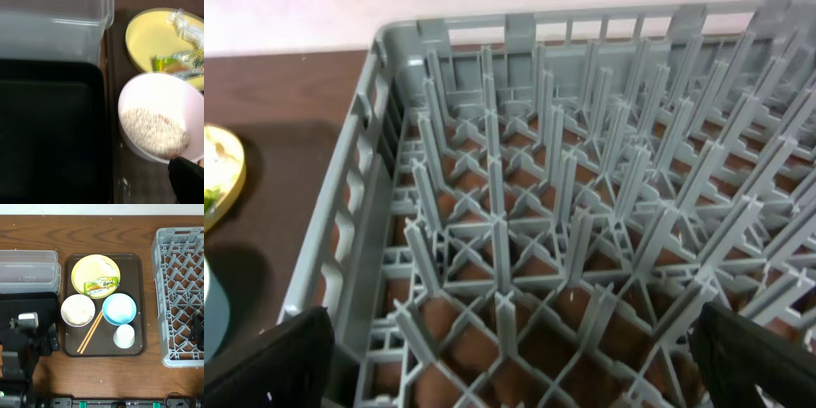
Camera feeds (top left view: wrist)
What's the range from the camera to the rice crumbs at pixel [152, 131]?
24.9 cm.
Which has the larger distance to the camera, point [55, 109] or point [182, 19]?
Point [182, 19].
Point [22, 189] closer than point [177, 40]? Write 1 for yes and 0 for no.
1
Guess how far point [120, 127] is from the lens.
22.5 cm.
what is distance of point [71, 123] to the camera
25.3 cm.
